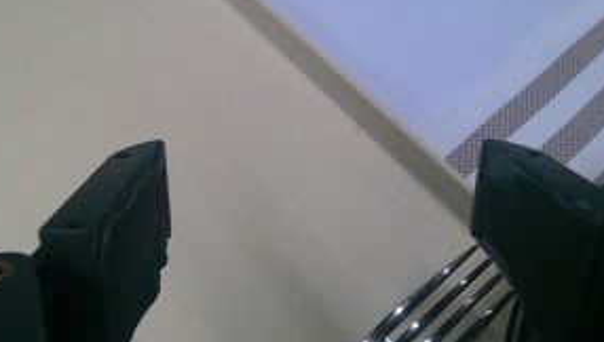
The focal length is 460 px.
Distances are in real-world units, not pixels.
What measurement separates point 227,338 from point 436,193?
94 mm

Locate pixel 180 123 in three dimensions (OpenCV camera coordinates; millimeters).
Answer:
(-52, -20, 193)

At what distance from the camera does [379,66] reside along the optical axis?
0.694 ft

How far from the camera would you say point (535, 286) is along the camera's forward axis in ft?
0.28

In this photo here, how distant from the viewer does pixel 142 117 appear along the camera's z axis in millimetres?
194

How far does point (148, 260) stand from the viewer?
0.09m

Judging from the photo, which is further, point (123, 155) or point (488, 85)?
point (488, 85)

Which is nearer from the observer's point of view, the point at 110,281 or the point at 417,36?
the point at 110,281

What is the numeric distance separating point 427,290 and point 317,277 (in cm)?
3.9

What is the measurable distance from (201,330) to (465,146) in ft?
0.41

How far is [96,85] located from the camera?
201 mm

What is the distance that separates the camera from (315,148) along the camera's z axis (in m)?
0.19

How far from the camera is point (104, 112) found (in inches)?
7.67

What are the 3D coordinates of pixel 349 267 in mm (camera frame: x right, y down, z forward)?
(17, 35, 170)

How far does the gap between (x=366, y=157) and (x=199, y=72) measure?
0.276ft

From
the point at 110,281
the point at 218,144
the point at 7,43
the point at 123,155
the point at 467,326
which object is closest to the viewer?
the point at 110,281

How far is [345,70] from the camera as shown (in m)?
0.21

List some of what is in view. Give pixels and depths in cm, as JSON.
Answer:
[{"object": "fork", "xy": [423, 326], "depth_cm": 16.1}]
